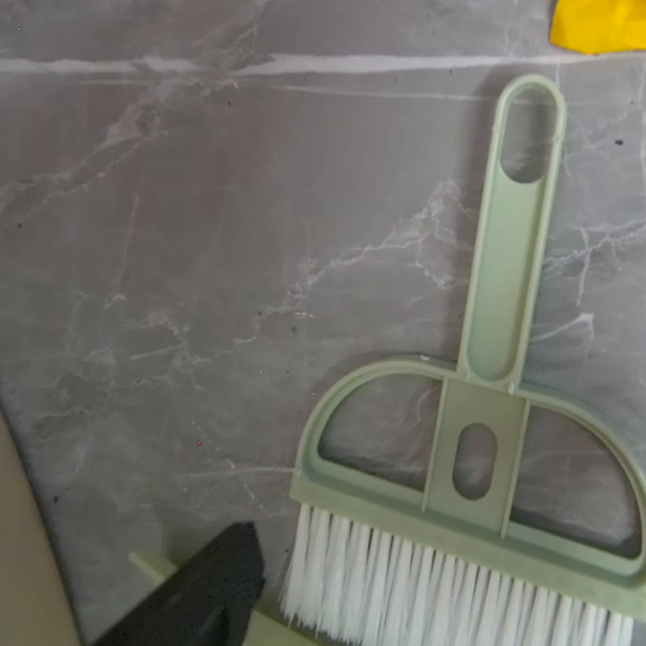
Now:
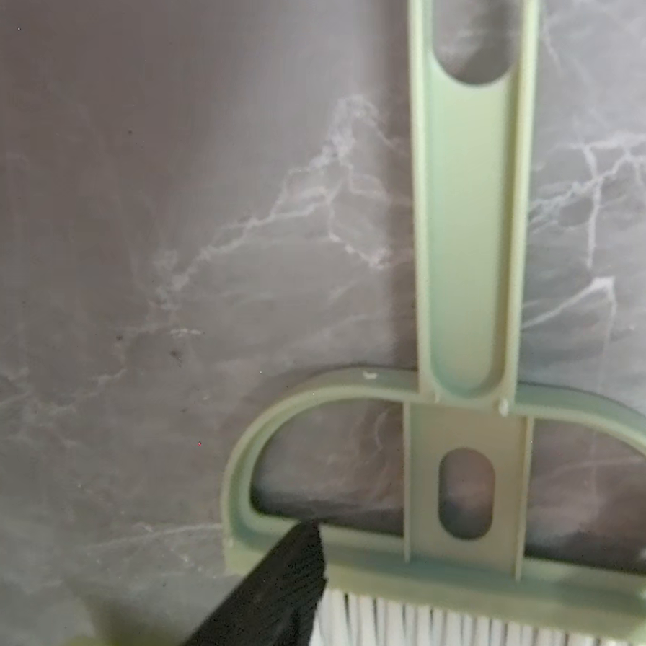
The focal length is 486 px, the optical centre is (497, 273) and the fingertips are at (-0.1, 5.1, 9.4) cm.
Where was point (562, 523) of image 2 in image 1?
[540, 498]
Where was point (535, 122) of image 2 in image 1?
[553, 208]
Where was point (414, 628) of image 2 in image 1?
[419, 568]
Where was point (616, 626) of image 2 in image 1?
[574, 585]
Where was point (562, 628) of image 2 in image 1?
[532, 581]
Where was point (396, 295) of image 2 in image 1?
[451, 308]
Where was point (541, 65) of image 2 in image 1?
[560, 177]
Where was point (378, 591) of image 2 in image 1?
[397, 530]
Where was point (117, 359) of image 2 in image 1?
[253, 328]
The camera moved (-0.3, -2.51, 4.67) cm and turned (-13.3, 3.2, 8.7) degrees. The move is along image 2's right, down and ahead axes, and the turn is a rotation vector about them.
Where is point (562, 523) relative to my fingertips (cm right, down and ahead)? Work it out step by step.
In image 1: (540, 498)
Lens distortion: small
Corrected for the turn = (540, 498) rotated by (13.3, -3.2, -8.7) degrees = (533, 366)
Disparity in y = 366 - 523 = -157 px
Pixels from centre = 366 - 273 = 93 px
Depth = (focal length * move down - pixels from centre * move ahead) / disparity = (486 * (-2.51) - 93 * 4.67) / (-157) = (-1219.86 - 434.31) / (-157) = -1654.17 / (-157) = 10.5 cm
Right of the camera: about 1.4 cm
Down from the camera: about 5.1 cm
Offset = (right, down, depth) - fingertips = (1.4, 5.1, 10.5) - (-0.1, 5.1, 9.4) = (1.5, 0.0, 1.1) cm
Would the fingertips close on that exact spot? maybe
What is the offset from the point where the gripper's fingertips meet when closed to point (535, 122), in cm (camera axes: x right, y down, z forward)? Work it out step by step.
In image 1: (553, 208)
Lens distortion: small, but non-square pixels can throw off triangulation
Depth: about 8.2 cm
Right of the camera: about 0.6 cm
Down from the camera: about -2.4 cm
Offset = (right, down, depth) - fingertips = (0.6, -2.4, 8.2) - (-0.1, 5.1, 9.4) = (0.7, -7.5, -1.2) cm
Would the fingertips close on that exact spot? no
